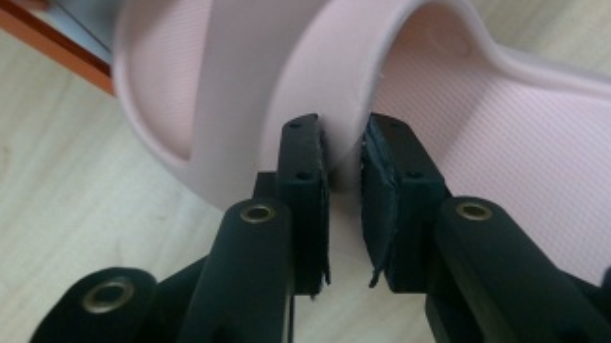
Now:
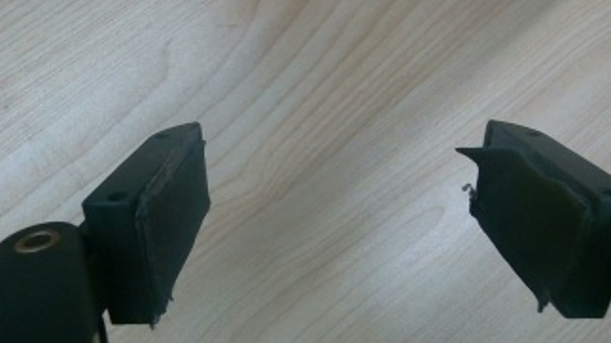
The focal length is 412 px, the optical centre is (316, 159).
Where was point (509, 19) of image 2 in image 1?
hidden
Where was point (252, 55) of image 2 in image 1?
[180, 242]
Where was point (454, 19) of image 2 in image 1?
hidden
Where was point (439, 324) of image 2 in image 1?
out of view
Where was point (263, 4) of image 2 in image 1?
[184, 195]
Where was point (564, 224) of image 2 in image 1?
on the gripper
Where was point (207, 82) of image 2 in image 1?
[150, 269]
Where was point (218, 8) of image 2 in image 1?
[151, 204]
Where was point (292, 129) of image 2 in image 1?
hidden
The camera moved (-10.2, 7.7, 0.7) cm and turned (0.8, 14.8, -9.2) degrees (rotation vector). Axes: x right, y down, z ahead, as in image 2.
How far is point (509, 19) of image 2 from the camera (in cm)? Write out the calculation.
Same point in image 1: hidden, so can't triangulate
Depth ≈ 19.4 cm
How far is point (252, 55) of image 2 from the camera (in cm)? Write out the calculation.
Same point in image 1: (180, 242)
Lens distortion: small
Corrected for the turn = (180, 242) rotated by (-0.8, -14.8, 9.2) degrees = (33, 224)
Parallax in x = 33 - 252 = -219 px
Pixels from centre = 33 - 316 = -283 px
Depth = (focal length · move right - pixels from centre · move ahead) / parallax = (412 · (-10.2) - (-283) · 0.7) / (-219) = (-4202.4 - (-198.1)) / (-219) = -4004.3 / (-219) = 18.3 cm
